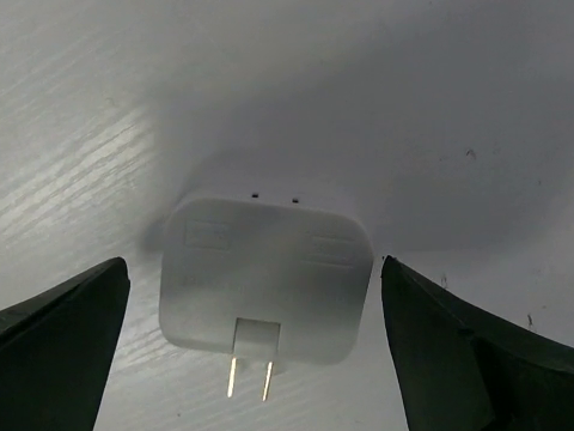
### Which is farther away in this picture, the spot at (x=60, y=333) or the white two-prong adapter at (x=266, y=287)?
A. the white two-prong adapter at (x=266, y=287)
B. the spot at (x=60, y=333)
A.

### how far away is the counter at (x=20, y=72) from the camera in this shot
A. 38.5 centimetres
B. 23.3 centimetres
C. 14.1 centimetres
C.

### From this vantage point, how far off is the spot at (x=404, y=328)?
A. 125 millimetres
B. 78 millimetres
A.

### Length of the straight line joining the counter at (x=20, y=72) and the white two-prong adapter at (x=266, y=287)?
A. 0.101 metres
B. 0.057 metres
A.

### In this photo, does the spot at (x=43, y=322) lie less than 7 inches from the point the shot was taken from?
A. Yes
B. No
A.

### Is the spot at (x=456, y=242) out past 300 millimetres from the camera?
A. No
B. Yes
A.

